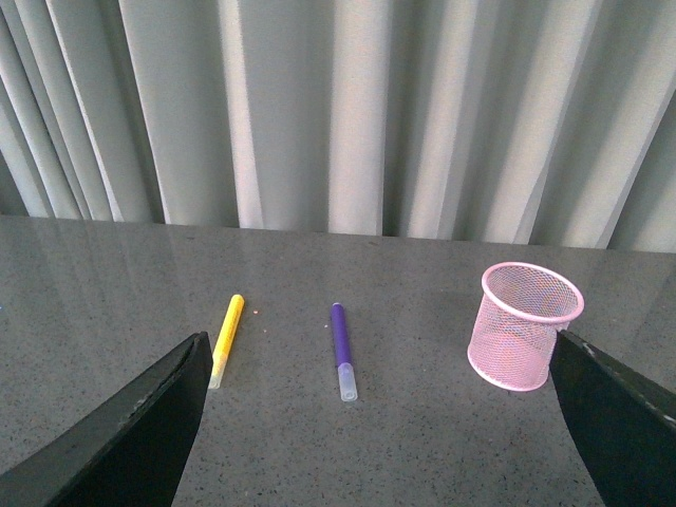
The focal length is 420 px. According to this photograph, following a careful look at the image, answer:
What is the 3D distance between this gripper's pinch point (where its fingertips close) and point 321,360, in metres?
0.343

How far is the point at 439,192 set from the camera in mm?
632

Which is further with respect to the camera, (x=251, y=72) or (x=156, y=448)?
(x=251, y=72)

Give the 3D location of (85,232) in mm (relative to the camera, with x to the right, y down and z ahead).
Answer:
(-401, -43, 664)

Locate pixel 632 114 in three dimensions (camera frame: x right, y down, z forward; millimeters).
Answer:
(396, -195, 561)

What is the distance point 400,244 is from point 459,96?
8.99 inches

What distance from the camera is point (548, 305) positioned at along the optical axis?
0.411 metres

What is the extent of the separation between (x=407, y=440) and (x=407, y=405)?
38 millimetres

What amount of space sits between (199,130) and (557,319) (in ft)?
1.737

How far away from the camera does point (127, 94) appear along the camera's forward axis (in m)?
0.603

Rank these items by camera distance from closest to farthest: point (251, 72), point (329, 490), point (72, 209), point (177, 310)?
point (329, 490) → point (177, 310) → point (251, 72) → point (72, 209)

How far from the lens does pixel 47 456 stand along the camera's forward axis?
61mm

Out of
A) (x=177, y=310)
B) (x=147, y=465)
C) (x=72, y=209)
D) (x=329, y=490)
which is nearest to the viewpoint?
(x=147, y=465)

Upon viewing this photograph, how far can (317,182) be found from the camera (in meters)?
0.667

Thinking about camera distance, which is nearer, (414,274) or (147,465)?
(147,465)

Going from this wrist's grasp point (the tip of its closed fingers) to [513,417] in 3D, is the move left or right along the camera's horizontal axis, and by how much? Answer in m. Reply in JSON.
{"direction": "right", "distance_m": 0.150}

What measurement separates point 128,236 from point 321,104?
36.1 cm

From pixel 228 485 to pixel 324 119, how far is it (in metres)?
0.476

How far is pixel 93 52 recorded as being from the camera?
54.8 centimetres

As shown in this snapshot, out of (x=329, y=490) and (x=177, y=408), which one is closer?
(x=177, y=408)

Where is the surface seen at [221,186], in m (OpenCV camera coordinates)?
(-0.190, -0.120, 0.688)

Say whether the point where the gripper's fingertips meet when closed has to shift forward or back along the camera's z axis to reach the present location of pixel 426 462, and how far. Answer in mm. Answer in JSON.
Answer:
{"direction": "forward", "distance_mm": 238}

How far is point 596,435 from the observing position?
84 mm

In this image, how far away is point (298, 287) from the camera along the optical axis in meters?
0.547

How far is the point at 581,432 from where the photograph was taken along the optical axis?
0.292ft

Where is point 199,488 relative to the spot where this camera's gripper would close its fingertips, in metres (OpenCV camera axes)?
(-0.114, 0.151, 0.214)

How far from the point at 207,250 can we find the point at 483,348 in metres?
0.409
